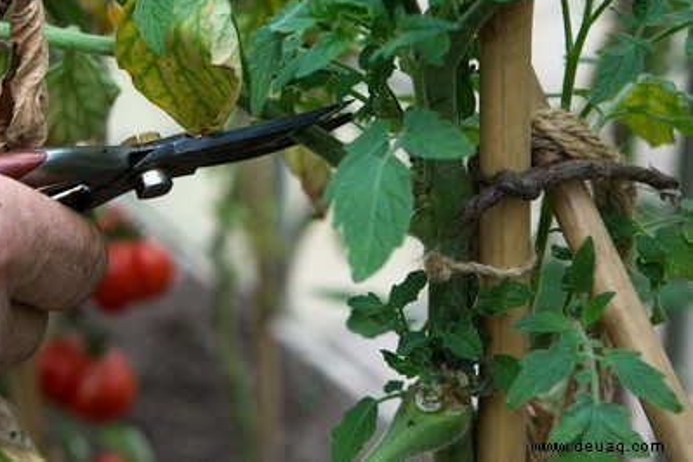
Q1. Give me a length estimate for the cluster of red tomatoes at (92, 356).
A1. 16.5 centimeters.

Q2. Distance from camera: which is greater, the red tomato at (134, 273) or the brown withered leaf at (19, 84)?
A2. The red tomato.

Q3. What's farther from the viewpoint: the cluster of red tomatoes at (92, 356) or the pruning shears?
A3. The cluster of red tomatoes.

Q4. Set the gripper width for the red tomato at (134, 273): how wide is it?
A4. 4.8 centimeters.

